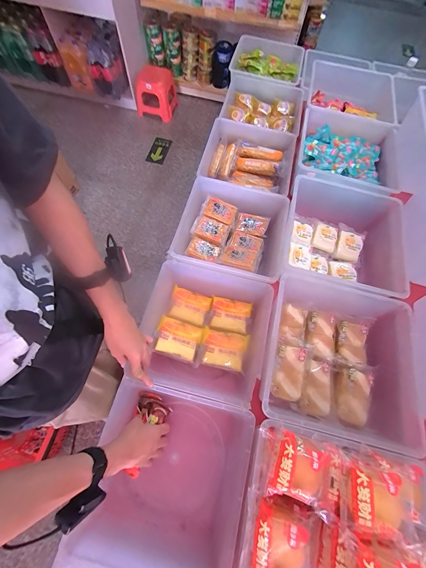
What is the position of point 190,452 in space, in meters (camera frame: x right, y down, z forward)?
(-0.057, 0.420, 0.597)

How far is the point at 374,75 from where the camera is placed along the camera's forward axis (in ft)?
2.933

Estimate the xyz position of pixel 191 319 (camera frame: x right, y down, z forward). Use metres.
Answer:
(-0.062, 0.104, 0.700)

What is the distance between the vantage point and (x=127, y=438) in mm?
462

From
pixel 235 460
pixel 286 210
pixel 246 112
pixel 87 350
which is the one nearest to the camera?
pixel 87 350

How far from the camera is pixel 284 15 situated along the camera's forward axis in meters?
1.556

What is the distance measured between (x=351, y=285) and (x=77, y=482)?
61.9 cm

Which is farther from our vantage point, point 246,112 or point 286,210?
point 246,112

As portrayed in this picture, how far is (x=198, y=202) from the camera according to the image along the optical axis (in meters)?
0.780

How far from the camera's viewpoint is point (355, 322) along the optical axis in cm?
62.2

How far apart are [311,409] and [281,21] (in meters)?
2.282

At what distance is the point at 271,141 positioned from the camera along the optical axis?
855 millimetres

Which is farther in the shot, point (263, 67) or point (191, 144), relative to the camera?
point (191, 144)

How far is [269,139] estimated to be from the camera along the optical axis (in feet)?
2.811

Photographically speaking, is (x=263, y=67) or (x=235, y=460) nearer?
(x=235, y=460)

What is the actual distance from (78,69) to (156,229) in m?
1.368

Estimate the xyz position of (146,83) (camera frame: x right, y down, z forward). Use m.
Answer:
(-0.509, -1.536, 1.833)

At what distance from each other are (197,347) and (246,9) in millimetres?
2139

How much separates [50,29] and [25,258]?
7.643 feet

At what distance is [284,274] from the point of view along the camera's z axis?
546 mm

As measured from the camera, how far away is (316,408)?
1.681 feet

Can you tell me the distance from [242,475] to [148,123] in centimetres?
231.4

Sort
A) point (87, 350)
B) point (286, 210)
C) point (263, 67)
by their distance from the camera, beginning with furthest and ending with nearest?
point (263, 67) → point (286, 210) → point (87, 350)
